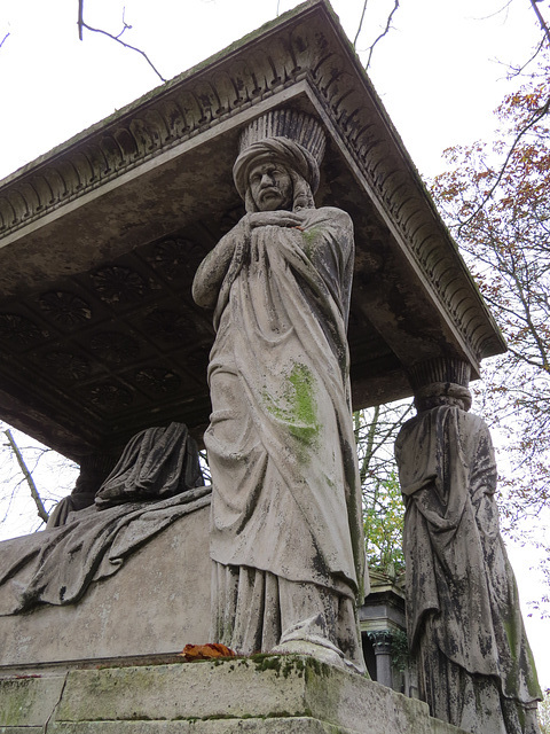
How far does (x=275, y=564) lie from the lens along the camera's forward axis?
8.67 feet

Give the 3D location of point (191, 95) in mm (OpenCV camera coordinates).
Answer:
(-519, -1693, 4352)

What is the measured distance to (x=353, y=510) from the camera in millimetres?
3006

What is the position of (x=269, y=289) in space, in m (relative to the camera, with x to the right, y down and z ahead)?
(-0.03, -0.39, 3.47)

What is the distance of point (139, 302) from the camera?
5941 millimetres

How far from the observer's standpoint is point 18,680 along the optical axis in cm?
321

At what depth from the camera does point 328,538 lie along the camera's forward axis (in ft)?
8.64

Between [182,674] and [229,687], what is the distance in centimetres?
18

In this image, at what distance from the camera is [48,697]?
120 inches

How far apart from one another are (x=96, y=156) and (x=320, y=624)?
347 centimetres

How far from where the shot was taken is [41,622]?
454 centimetres

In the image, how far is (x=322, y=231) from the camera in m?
3.58

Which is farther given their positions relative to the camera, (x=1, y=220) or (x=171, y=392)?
(x=171, y=392)

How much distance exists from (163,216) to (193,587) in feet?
8.04

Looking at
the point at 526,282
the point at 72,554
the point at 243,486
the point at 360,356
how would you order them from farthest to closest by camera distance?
the point at 526,282, the point at 360,356, the point at 72,554, the point at 243,486

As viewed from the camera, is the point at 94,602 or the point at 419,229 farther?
the point at 419,229

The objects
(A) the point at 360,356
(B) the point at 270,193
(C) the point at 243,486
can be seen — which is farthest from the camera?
(A) the point at 360,356

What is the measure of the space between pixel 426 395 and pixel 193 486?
208cm

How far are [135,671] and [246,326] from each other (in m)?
1.67

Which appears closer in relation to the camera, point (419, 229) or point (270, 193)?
point (270, 193)

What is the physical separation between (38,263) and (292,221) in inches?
95.2

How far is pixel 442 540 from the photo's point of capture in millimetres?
5008

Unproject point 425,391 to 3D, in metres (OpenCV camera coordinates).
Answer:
(1.27, 0.21, 5.88)
